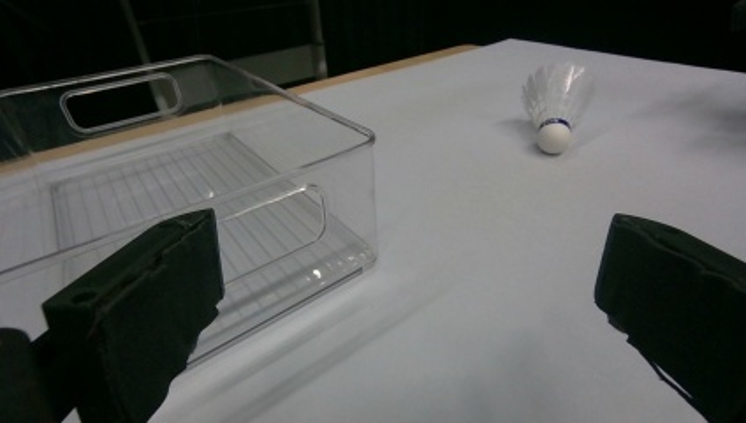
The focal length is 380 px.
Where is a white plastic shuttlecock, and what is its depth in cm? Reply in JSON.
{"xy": [558, 89], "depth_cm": 32.7}
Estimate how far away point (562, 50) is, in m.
0.570
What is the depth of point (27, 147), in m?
0.306
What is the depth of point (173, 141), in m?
0.360
